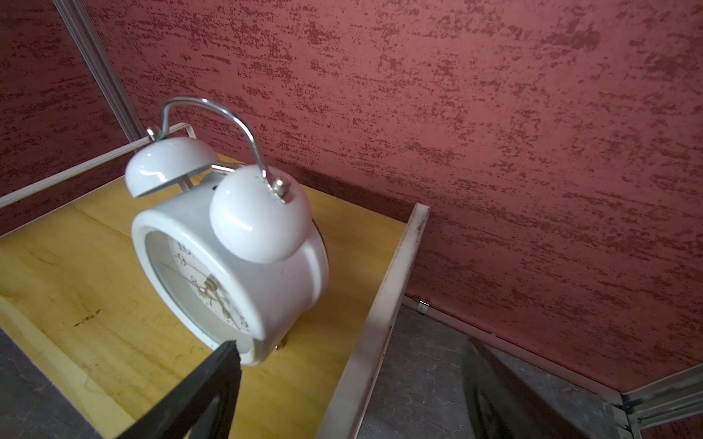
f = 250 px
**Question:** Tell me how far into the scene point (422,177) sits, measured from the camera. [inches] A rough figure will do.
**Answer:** Close to 15 in.

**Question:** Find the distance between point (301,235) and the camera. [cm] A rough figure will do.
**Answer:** About 9 cm.

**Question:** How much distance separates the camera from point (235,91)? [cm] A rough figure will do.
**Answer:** 44 cm or so.

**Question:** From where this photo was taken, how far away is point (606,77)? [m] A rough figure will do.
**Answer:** Close to 0.24 m.

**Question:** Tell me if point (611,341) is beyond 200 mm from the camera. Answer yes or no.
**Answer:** Yes.

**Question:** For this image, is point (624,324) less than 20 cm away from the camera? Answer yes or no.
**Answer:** No.

